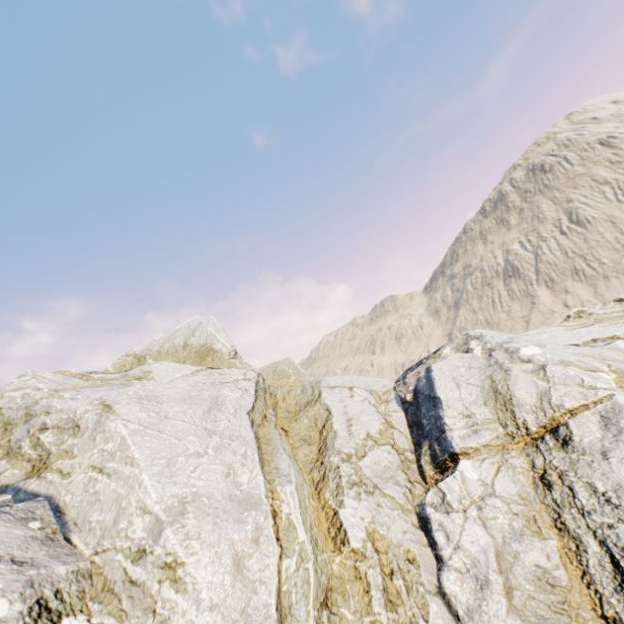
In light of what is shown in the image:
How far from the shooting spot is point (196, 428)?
7453 mm

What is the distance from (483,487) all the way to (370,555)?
2847mm

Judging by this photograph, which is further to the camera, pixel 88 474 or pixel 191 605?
pixel 88 474

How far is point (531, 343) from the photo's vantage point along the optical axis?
962 cm

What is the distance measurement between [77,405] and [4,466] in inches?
75.7

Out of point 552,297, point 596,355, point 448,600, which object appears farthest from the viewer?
point 552,297

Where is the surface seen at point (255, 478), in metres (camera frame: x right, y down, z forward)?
(-1.21, 3.54, 6.69)

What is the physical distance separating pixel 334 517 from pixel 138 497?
400cm

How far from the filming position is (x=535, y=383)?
792 cm

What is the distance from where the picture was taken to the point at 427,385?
10043 millimetres

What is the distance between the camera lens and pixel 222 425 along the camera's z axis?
7.82 meters

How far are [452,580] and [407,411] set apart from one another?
5.22 metres

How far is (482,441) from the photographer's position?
304 inches

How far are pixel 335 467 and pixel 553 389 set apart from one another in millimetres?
5575

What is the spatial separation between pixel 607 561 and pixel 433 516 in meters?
2.81

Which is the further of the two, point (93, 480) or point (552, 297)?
point (552, 297)

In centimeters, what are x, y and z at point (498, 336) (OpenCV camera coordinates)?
(597, 79, 1018)

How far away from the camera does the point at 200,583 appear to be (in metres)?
4.70

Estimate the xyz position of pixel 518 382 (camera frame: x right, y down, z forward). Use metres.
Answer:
(5.38, 1.85, 8.24)

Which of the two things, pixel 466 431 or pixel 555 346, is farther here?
pixel 555 346

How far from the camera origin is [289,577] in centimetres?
533

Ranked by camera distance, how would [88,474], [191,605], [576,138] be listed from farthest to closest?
1. [576,138]
2. [88,474]
3. [191,605]

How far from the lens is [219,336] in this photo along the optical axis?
11.5m
